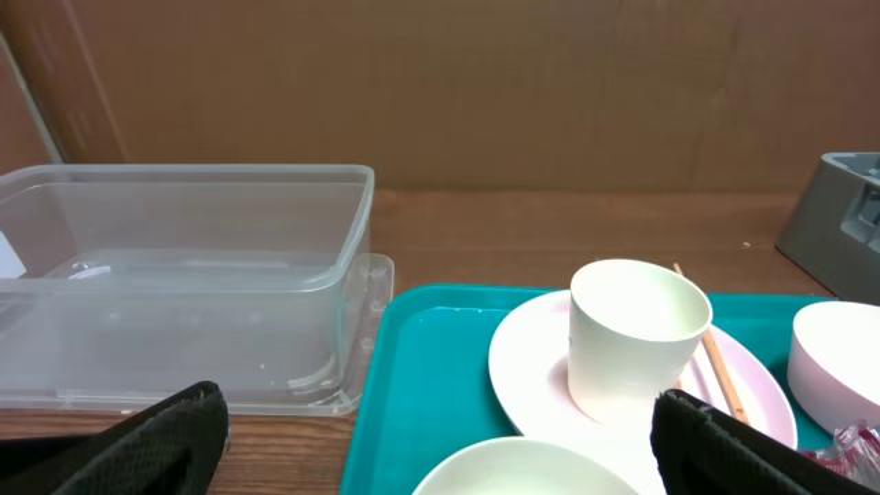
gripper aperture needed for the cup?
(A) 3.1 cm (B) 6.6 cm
B
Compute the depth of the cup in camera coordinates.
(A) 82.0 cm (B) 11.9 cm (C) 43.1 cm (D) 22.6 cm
D
